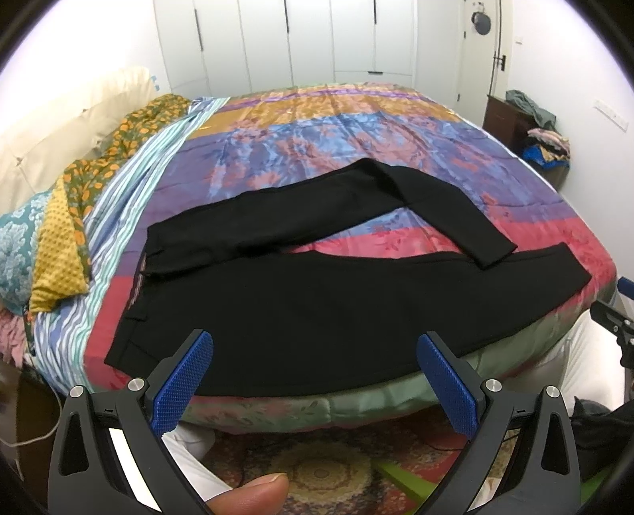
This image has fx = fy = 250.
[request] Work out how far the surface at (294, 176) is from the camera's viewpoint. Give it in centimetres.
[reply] 56.6 cm
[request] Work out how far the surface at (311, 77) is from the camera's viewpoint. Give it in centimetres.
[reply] 161.8 cm
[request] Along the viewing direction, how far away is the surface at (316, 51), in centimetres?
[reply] 145.3 cm
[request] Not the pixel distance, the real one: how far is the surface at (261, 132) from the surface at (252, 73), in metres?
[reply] 1.261 m
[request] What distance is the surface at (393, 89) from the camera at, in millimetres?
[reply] 1196 mm
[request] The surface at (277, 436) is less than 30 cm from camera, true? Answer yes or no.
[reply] no
